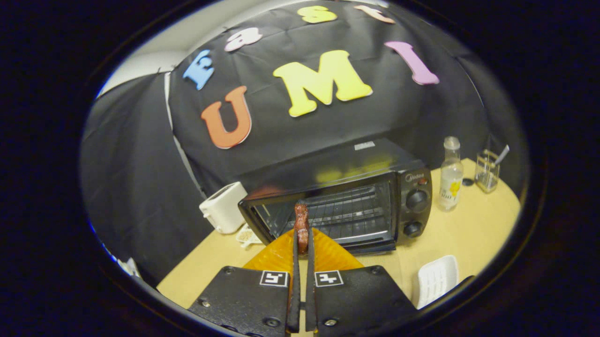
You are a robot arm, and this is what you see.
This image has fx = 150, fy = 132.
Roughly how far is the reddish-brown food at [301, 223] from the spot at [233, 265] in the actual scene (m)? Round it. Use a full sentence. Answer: The direct distance between the reddish-brown food at [301, 223] and the spot at [233, 265] works out to 0.40 m.
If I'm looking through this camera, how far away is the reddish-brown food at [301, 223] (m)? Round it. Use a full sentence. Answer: The distance from the camera to the reddish-brown food at [301, 223] is 0.13 m.
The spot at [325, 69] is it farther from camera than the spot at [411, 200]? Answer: yes
